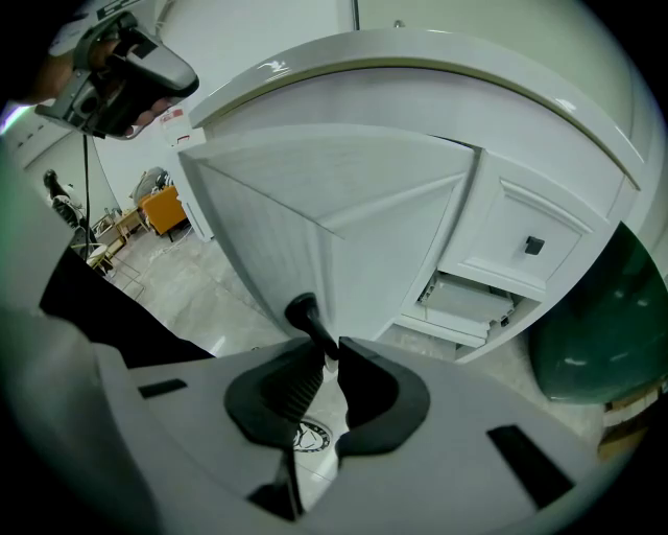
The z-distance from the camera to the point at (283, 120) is 22 cm.
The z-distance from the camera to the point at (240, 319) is 67 cm.
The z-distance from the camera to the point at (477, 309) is 32 cm.
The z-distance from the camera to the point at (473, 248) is 21 cm.
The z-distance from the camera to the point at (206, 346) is 56 cm.
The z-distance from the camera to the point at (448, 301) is 35 cm.
